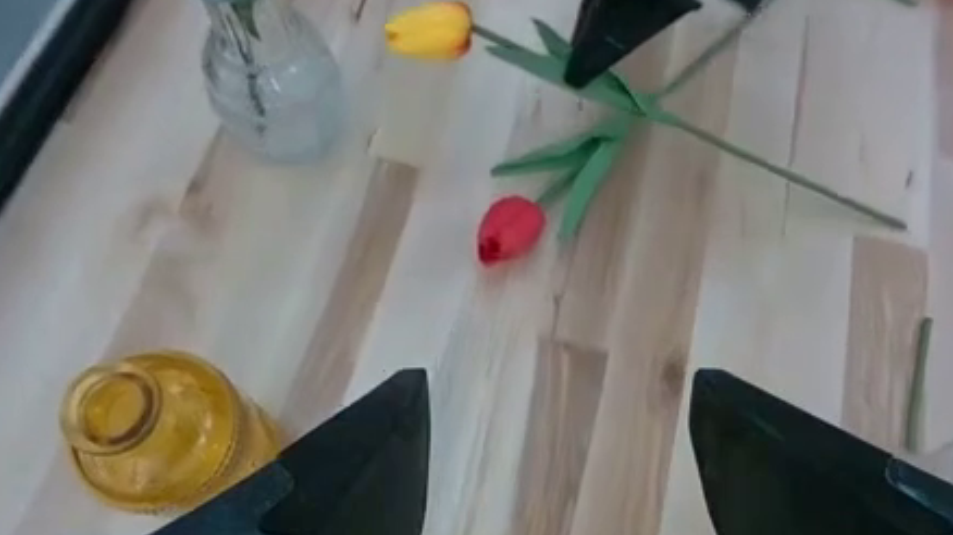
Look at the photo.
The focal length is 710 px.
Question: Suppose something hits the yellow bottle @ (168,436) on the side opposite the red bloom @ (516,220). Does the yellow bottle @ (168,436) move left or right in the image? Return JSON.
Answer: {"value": "right"}

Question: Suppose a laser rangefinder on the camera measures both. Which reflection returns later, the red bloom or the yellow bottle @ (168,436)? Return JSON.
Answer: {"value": "the red bloom"}

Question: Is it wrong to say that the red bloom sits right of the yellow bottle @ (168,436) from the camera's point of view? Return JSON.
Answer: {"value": "no"}

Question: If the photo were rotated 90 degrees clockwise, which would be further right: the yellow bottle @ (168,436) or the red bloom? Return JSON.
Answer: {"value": "the red bloom"}

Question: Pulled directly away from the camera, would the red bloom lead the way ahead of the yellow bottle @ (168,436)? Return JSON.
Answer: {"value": "yes"}

